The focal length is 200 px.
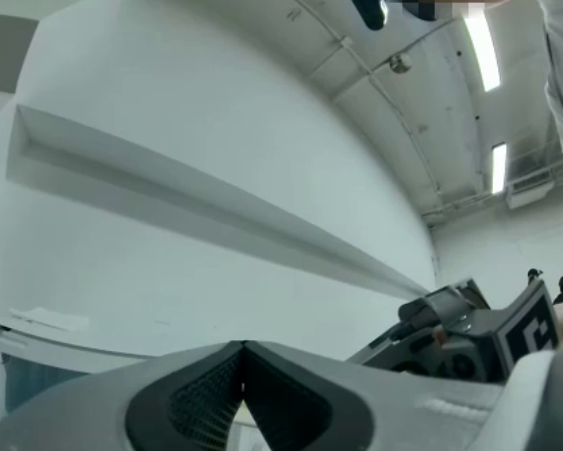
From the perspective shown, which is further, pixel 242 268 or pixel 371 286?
pixel 371 286

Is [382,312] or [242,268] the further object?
[382,312]

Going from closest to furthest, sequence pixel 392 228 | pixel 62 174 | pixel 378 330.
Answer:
pixel 62 174 → pixel 378 330 → pixel 392 228

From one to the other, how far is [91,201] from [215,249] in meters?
0.438

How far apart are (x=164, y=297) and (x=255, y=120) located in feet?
2.663

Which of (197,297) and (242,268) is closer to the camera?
(197,297)

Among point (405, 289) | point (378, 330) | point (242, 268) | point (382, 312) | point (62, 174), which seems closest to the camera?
point (62, 174)

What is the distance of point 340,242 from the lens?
1060mm

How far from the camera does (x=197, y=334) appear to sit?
547mm

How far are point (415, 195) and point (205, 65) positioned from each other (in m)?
3.675

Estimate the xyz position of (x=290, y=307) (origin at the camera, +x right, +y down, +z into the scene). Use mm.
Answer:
(48, 358, 857)

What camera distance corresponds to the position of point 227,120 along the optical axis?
0.737 m

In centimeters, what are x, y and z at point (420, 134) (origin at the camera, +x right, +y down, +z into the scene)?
(178.8, -116.2, 233.0)

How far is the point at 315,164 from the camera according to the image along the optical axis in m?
1.108

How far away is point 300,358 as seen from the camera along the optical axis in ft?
0.268

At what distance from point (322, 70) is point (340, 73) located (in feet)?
0.598

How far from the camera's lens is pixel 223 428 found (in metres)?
0.071

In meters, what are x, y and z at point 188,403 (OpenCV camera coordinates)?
(-0.031, 0.063, 0.052)

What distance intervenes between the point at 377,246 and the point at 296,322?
836 mm

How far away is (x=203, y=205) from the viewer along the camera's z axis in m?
0.717

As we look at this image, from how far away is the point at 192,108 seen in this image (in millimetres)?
633

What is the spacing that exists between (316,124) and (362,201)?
61.5 cm

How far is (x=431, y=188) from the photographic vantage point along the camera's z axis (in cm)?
313.5
